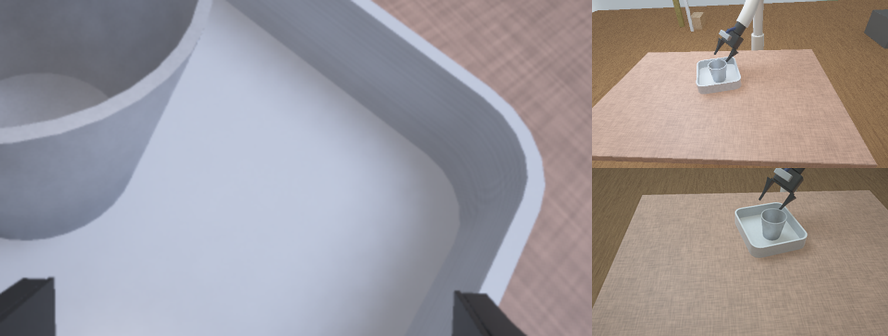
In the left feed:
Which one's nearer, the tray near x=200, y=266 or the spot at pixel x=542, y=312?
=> the tray near x=200, y=266
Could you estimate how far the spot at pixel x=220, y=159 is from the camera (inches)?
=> approximately 7.7 inches
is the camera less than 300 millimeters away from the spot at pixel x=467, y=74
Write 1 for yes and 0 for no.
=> 1
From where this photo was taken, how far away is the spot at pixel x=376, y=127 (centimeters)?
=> approximately 22.1 centimeters
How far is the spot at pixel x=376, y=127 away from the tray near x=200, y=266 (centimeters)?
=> approximately 9.1 centimeters
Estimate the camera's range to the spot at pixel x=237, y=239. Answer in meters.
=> approximately 0.184 meters
